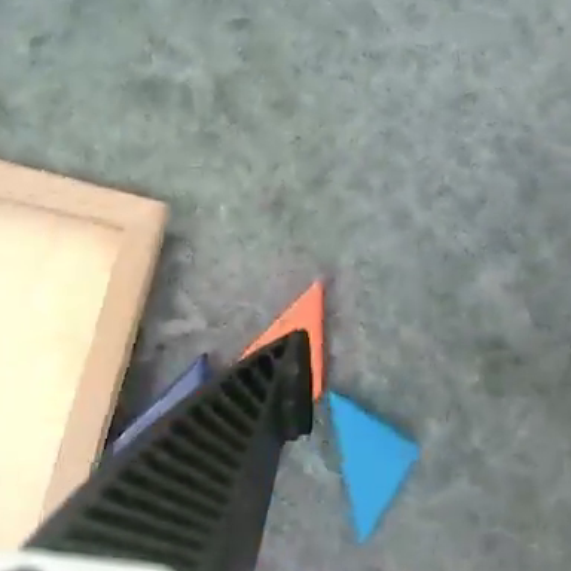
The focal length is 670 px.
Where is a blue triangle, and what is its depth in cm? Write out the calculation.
Pixel: (378, 457)
Edge pixels: (342, 468), (419, 452)
Span in pixels = sqrt((419 - 342)**2 + (468 - 452)**2) = 79 px
Actual span ~ 2.5 cm
Depth = focal length * actual span / span in pixels = 670 * 2.5 / 79 = 21.2 cm
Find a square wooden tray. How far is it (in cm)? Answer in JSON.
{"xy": [15, 269], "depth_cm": 19.6}
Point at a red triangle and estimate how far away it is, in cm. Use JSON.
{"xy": [307, 314], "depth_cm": 20.6}
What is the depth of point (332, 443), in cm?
21.1
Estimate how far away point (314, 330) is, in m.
0.206
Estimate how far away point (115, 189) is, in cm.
20.6
